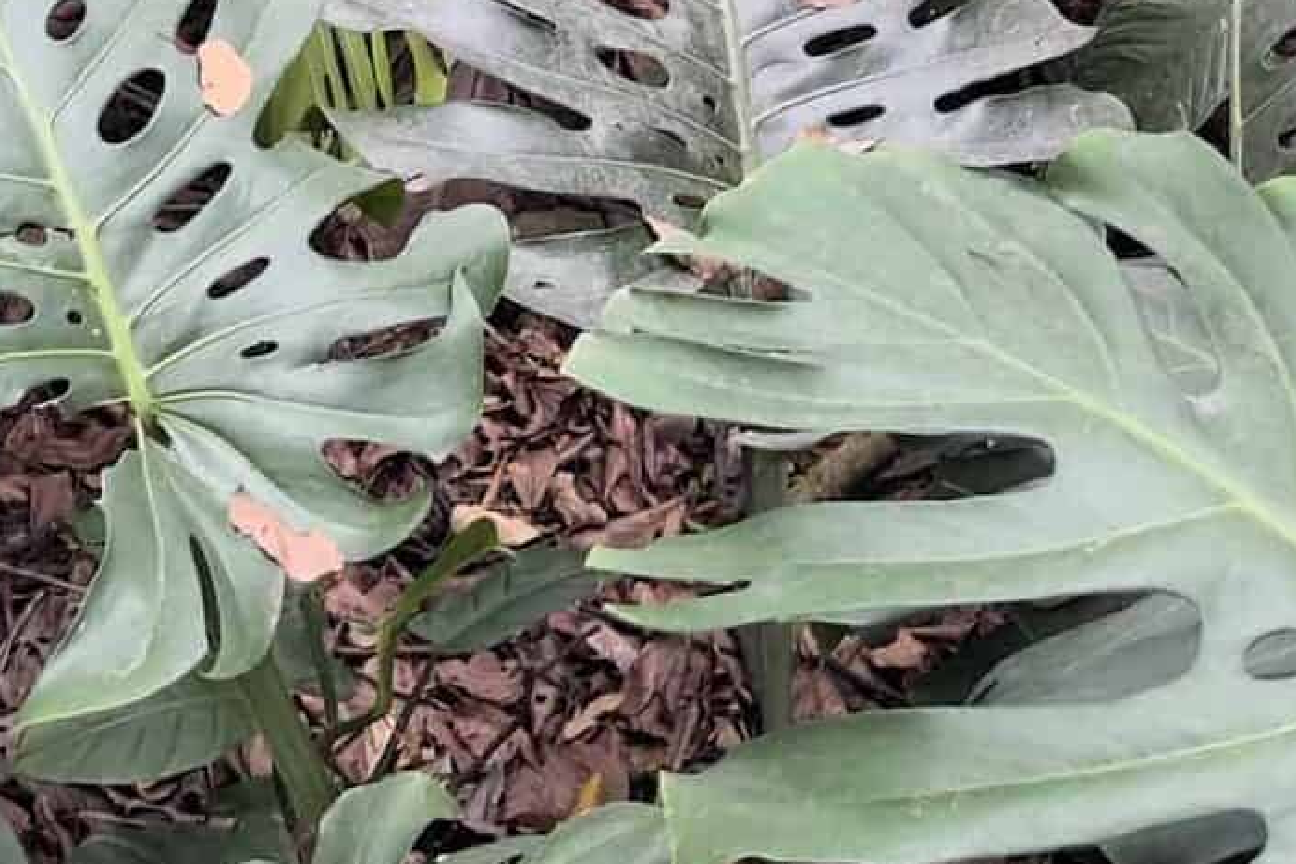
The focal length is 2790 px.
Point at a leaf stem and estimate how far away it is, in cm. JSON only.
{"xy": [289, 748], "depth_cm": 124.1}
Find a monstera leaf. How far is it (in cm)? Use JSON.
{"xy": [15, 180], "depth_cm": 124.2}
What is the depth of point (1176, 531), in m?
0.976
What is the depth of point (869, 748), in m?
0.905
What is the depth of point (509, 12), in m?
1.334
